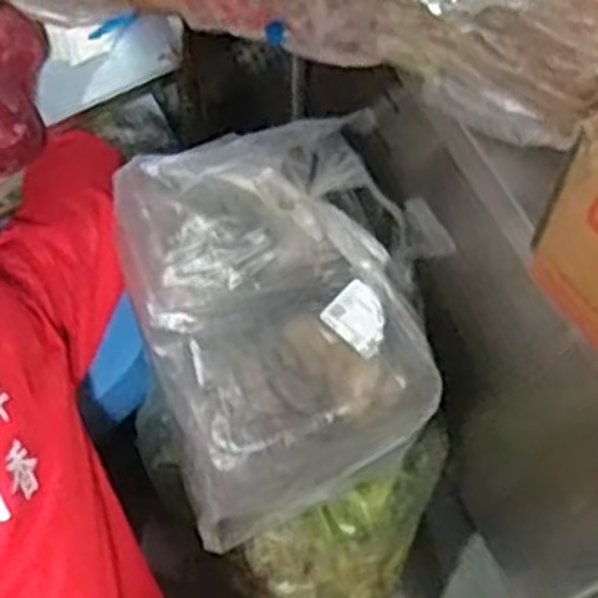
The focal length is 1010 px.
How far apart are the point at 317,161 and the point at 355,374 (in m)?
0.227

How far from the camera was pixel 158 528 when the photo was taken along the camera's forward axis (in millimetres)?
1198

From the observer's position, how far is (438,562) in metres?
1.441

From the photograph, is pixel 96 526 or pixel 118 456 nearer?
pixel 96 526

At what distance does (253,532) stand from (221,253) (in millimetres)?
294

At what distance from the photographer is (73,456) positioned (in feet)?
2.874

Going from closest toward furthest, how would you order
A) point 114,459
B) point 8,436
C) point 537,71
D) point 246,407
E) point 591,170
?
point 591,170
point 537,71
point 8,436
point 246,407
point 114,459

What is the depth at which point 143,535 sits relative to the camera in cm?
119.6

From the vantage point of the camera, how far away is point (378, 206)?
1030mm

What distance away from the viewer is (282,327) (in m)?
0.990

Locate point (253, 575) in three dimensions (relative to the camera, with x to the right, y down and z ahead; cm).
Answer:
(-4.9, 30.1, 108.9)

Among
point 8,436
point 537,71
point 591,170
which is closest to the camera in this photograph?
point 591,170

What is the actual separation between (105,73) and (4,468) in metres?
0.589

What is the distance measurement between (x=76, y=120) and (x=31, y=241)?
0.284 metres

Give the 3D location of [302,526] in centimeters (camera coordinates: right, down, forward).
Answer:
(0.3, 24.1, 106.3)

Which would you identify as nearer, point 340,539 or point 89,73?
point 340,539

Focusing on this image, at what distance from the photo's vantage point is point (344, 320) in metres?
0.956

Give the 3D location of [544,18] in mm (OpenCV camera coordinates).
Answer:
(148, -170, 646)

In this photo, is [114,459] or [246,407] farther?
[114,459]

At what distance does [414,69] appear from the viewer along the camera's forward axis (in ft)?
2.425

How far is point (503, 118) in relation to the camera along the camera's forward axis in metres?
0.725

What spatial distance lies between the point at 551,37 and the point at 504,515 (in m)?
0.697

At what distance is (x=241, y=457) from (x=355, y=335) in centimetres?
15.6
